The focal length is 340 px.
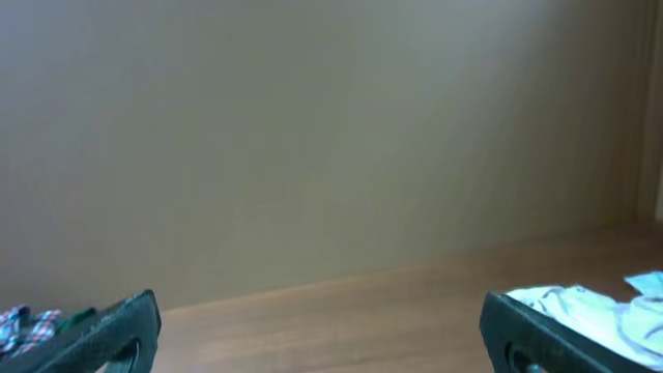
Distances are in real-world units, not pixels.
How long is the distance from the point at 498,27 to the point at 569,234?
15.54 inches

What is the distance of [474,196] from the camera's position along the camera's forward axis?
2.009 ft

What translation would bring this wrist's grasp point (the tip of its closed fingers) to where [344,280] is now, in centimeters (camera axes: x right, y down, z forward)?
(3.1, 14.9, 55.6)

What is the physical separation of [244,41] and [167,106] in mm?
172

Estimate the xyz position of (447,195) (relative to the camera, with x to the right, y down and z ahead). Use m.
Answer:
(0.216, 0.018, 0.612)

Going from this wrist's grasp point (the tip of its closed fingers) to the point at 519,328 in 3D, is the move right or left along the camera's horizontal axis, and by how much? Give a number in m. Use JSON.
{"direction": "right", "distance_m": 0.045}

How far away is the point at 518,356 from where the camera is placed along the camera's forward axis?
0.267ft

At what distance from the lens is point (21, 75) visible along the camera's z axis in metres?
0.55

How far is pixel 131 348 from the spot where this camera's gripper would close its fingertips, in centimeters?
5.0

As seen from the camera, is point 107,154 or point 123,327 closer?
point 123,327

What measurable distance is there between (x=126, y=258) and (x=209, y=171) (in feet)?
0.84

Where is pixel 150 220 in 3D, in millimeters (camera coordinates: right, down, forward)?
(-336, 66, 633)

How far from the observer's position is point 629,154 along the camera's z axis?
1.925 feet

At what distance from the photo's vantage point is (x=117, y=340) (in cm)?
7.5

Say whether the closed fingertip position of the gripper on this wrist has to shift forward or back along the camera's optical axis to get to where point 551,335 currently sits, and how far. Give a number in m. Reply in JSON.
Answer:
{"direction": "back", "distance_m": 0.026}

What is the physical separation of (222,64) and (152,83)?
0.402ft

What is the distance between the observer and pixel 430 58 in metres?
0.55

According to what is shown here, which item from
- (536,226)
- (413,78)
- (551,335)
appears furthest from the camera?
(536,226)

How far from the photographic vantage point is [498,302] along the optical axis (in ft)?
0.29

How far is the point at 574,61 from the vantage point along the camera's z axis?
0.55 m

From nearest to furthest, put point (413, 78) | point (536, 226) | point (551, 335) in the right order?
point (551, 335) < point (413, 78) < point (536, 226)

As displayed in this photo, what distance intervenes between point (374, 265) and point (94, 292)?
1.888 feet

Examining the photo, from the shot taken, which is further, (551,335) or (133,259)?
(133,259)

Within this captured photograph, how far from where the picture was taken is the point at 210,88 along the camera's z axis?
55.9 cm

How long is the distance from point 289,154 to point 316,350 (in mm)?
316

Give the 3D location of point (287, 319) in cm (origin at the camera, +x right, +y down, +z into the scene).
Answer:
(-7.0, 22.9, 57.2)
